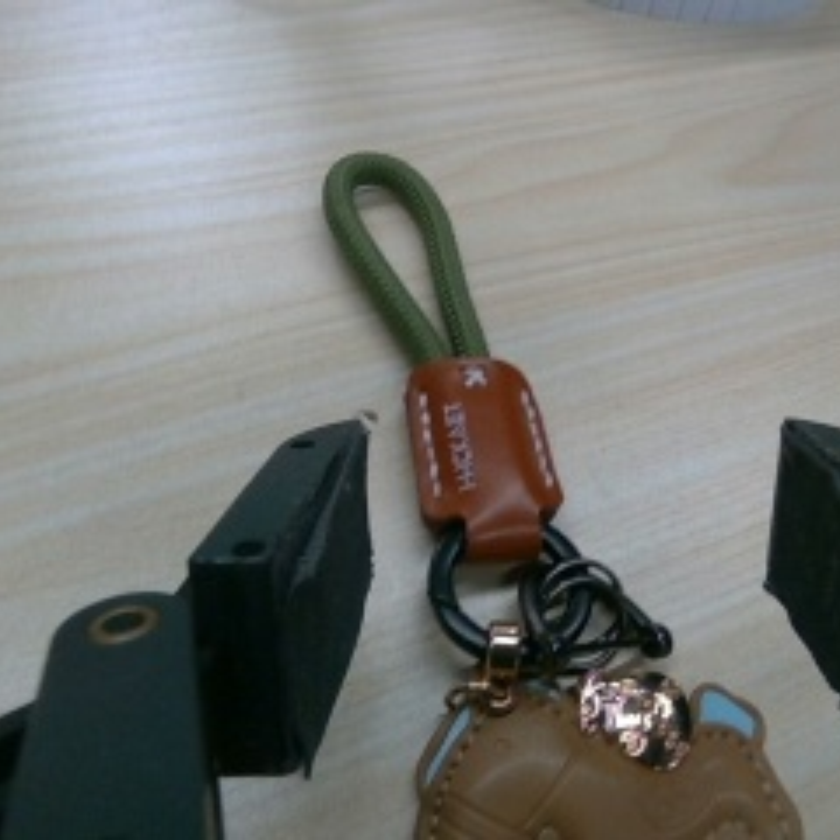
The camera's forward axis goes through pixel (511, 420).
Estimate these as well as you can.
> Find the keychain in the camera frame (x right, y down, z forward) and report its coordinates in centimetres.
0.9, 4.9, 11.0
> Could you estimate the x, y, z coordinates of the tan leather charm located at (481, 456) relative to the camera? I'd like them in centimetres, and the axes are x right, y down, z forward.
-0.5, 0.6, 13.1
